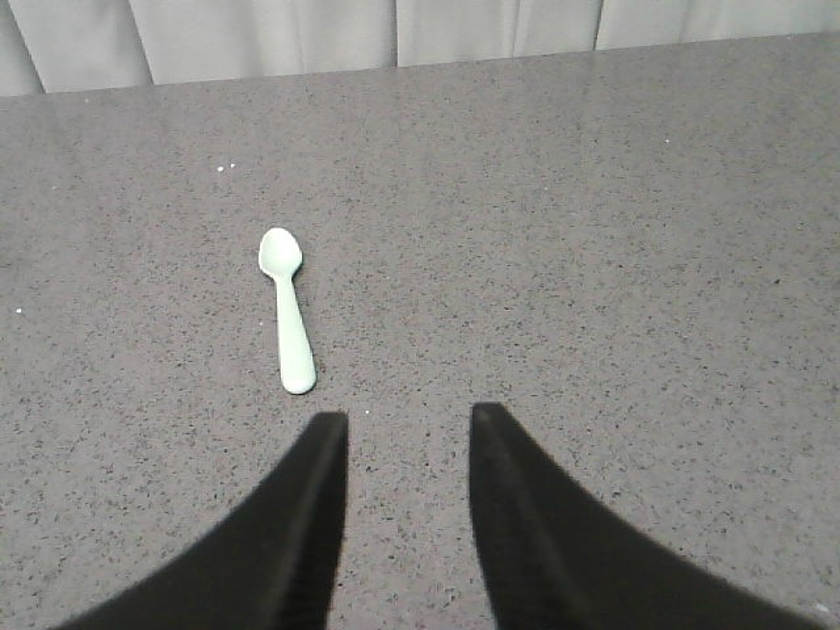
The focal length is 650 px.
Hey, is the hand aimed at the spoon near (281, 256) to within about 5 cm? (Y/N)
N
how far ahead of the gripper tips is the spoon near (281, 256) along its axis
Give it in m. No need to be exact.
Approx. 0.37 m.
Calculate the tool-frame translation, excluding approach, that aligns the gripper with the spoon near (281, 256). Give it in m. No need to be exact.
0.09 m to the left / 0.09 m down.
